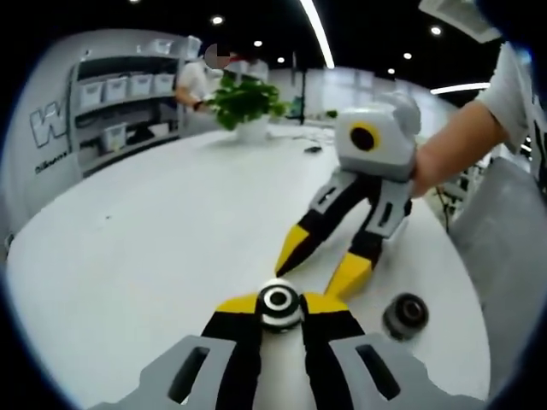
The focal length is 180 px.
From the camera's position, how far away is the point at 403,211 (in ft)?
0.402

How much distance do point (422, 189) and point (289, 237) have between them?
0.539 feet

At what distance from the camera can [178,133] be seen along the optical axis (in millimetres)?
1977

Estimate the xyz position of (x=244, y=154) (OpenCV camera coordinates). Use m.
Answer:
(-0.112, -0.185, 0.571)

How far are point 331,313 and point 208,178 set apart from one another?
0.364 metres

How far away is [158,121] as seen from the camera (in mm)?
2059

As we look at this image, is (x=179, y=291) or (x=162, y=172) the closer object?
(x=179, y=291)

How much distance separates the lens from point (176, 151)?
0.665m

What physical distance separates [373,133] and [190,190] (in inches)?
12.53

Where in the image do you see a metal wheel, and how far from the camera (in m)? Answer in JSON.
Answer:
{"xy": [279, 306], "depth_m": 0.115}

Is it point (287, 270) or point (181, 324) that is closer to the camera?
point (181, 324)

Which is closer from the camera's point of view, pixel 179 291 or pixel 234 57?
pixel 179 291

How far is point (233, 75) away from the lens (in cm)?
271.2

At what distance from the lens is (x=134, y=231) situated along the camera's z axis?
20.2cm

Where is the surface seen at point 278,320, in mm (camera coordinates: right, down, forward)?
(-1, 75, 108)

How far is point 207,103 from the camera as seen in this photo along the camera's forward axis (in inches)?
23.50

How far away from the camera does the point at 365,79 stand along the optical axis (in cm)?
366.8

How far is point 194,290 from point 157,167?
495 mm
